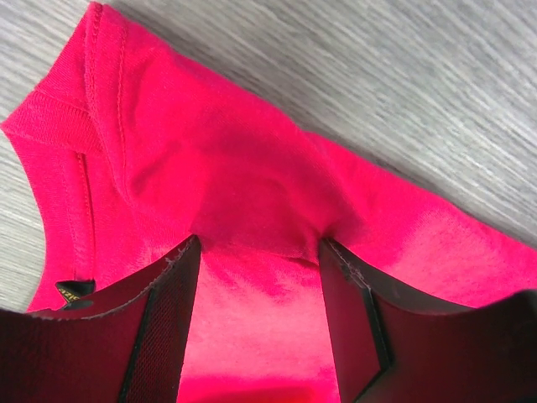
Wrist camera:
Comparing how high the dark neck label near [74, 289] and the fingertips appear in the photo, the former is lower.
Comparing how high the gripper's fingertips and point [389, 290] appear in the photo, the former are higher.
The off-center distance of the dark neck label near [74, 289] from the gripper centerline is 9.0 cm left.
